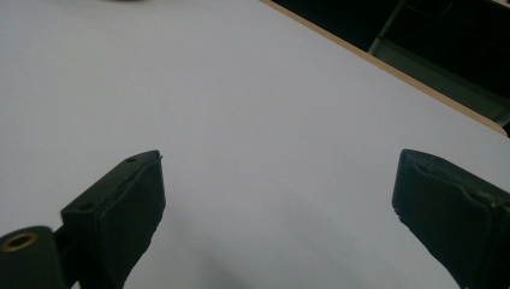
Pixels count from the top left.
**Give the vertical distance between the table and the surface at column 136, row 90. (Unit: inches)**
about 0 inches

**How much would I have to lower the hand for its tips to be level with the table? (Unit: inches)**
about 2 inches

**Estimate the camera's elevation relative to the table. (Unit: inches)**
about 5 inches

